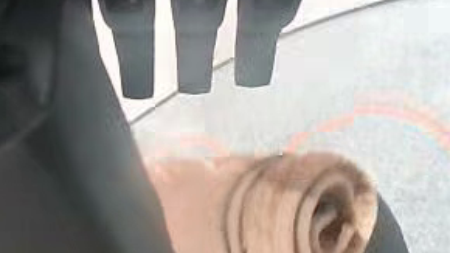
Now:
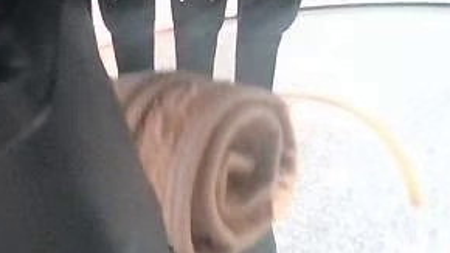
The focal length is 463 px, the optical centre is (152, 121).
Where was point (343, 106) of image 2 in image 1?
[402, 100]
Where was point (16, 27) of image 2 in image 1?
on the gripper
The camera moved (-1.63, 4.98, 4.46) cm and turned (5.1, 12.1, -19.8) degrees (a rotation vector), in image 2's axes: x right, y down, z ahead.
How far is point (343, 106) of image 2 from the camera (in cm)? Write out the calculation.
Same point in image 1: (402, 100)
Lens distortion: small
With the camera's turn undone = (402, 100) rotated by (-5.1, -12.1, 19.8) degrees = (276, 204)
Disparity in y = 204 − 106 = 98 px
Pixels from centre = 204 − 121 = 83 px
Depth = (focal length × move down − pixels from centre × move ahead) ÷ disparity = (463 × 4.98 − 83 × 4.46) ÷ 98 = (2305.74 − 370.18) ÷ 98 = 1935.56 ÷ 98 = 19.8 cm
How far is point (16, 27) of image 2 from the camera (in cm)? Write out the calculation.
Same point in image 1: it moves with the camera, so can't triangulate
Depth ≈ 4.9 cm
